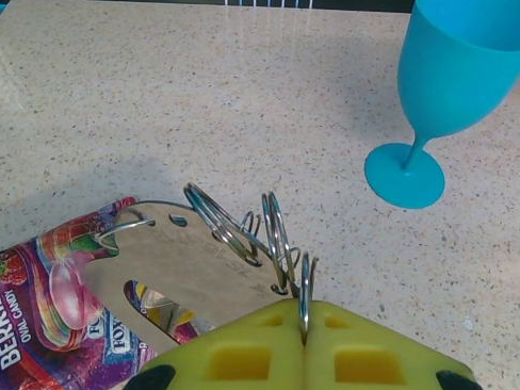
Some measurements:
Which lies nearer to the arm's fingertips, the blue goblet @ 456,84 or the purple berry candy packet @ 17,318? The blue goblet, it's closer.
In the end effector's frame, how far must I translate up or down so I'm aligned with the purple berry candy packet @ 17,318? It's 12.0 cm down.
